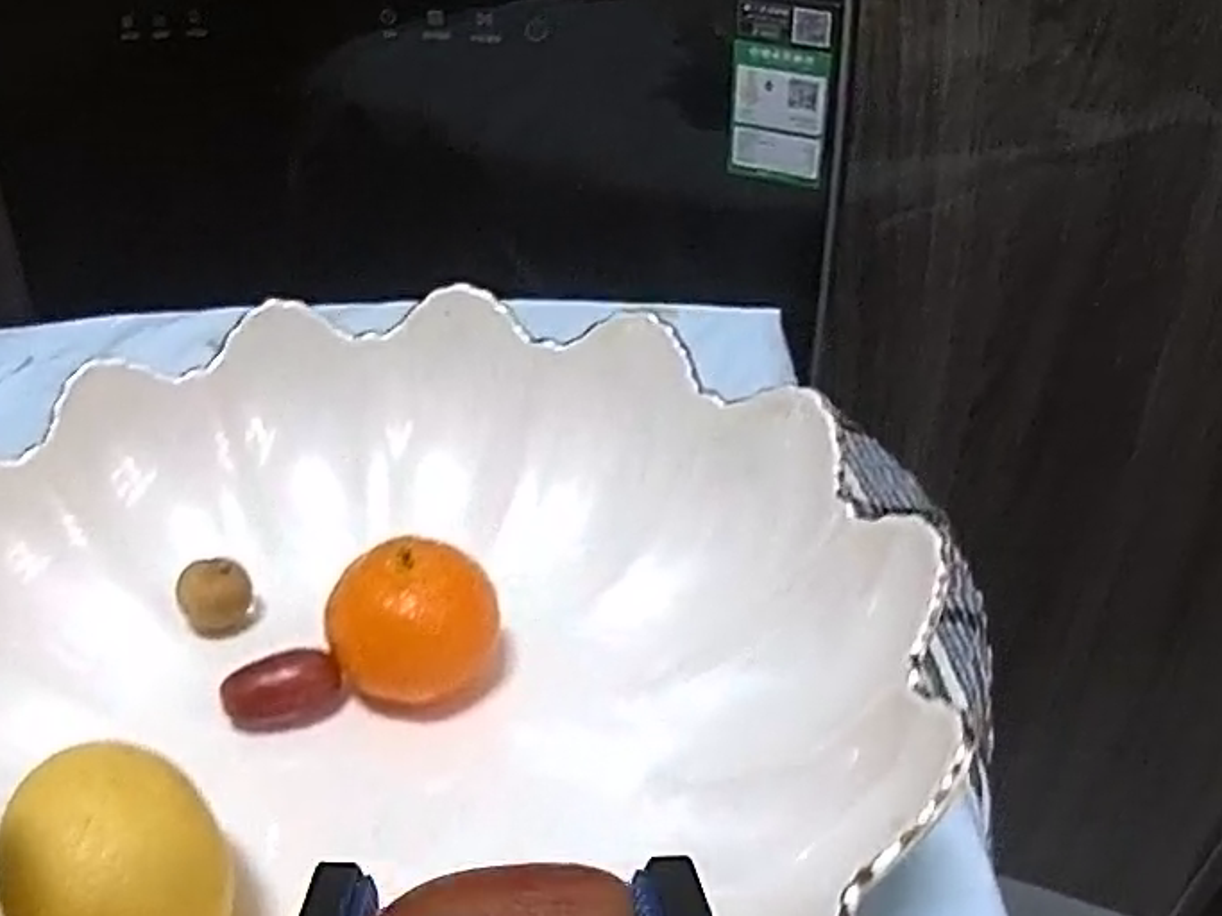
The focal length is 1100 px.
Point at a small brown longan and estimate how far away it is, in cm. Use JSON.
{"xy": [212, 594], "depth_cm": 31.6}
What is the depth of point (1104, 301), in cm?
42.5
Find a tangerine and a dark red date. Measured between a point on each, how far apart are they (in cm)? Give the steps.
Tangerine: pixel (414, 621), depth: about 28.1 cm
Dark red date: pixel (283, 687), depth: about 28.9 cm
Offset in the image plane: about 4.0 cm
Depth offset = 28.9 - 28.1 = 0.8 cm
Straight-line distance = sqrt(offset in the image plane^2 + depth offset^2) = sqrt(4.0^2 + 0.8^2) = 4.1 cm
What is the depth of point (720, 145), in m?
0.47
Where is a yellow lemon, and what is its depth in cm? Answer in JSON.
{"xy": [113, 870], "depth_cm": 20.7}
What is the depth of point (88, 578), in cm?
32.3
